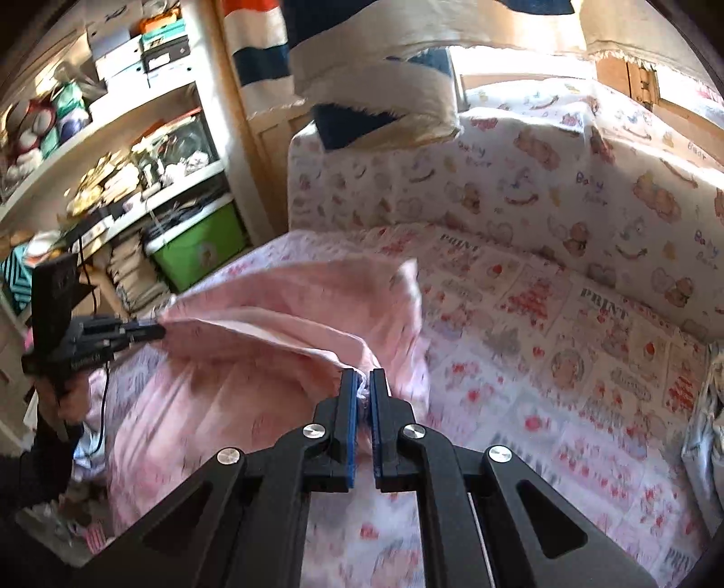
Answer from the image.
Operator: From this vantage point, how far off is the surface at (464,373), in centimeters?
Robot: Estimated at 17.8 centimeters.
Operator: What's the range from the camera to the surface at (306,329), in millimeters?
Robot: 149 millimeters from the camera.
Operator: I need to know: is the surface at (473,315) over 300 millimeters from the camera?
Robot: Nope.
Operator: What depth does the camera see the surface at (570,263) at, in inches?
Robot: About 8.4 inches.
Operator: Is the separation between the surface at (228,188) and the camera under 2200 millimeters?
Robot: Yep.
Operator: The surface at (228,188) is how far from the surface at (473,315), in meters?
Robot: The distance is about 1.193 meters.
